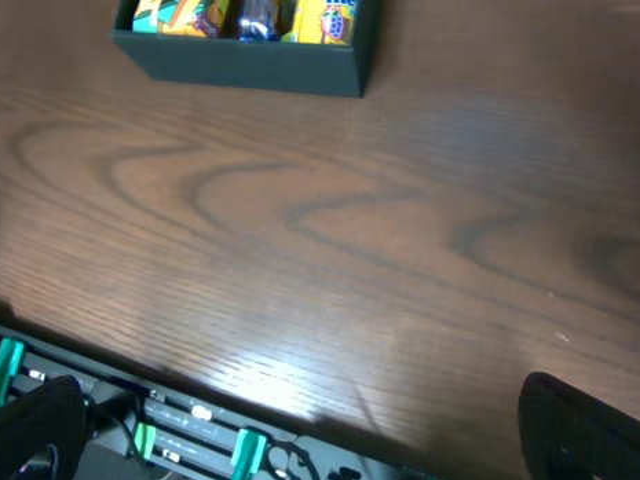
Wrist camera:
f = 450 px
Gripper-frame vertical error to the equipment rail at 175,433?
Down 218mm.
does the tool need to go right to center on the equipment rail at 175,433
no
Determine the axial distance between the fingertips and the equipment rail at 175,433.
Roughly 192mm.
